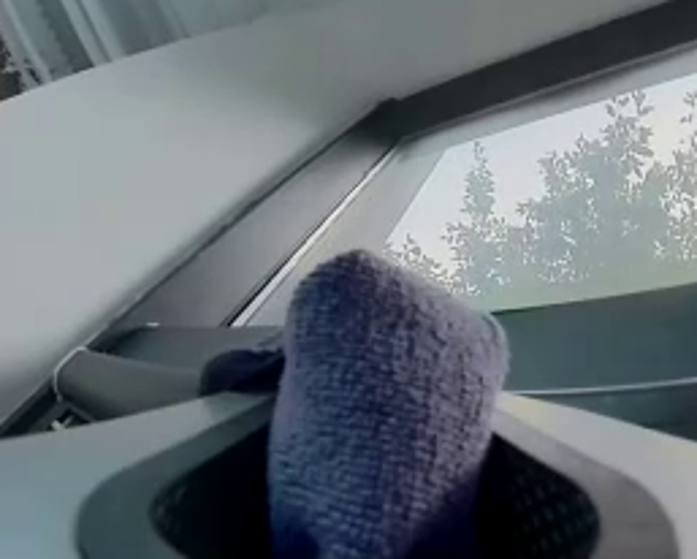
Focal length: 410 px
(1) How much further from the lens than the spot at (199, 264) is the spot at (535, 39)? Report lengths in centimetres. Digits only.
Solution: 20.4
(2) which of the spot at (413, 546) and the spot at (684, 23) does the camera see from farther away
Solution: spot at (684, 23)
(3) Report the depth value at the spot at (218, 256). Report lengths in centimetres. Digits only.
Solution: 53.3
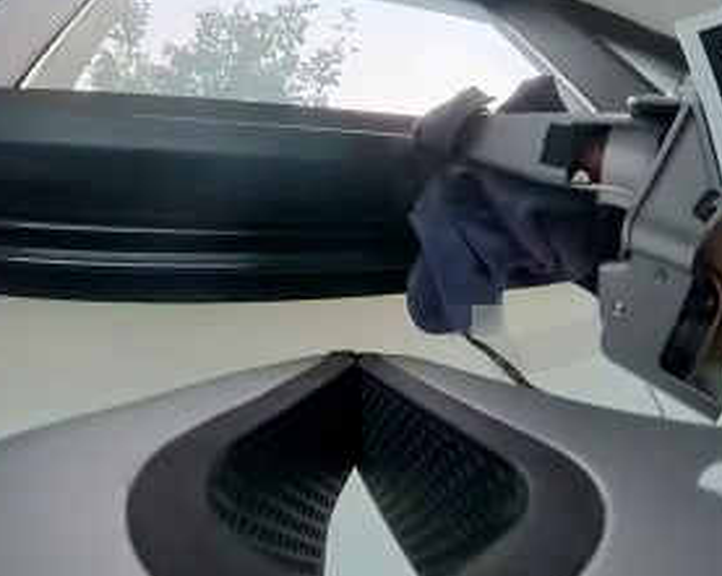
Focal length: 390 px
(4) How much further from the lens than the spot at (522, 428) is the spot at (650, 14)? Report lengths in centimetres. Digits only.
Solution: 97.2
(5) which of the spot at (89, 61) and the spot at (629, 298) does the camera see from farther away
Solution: spot at (89, 61)
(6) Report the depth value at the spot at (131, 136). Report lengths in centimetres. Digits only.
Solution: 17.7
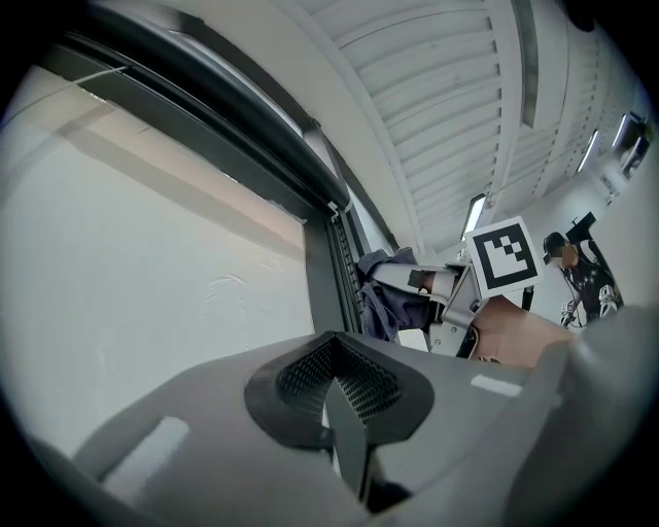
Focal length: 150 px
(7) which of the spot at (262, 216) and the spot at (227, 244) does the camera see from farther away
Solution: spot at (262, 216)
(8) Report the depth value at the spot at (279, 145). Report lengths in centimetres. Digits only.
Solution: 17.7
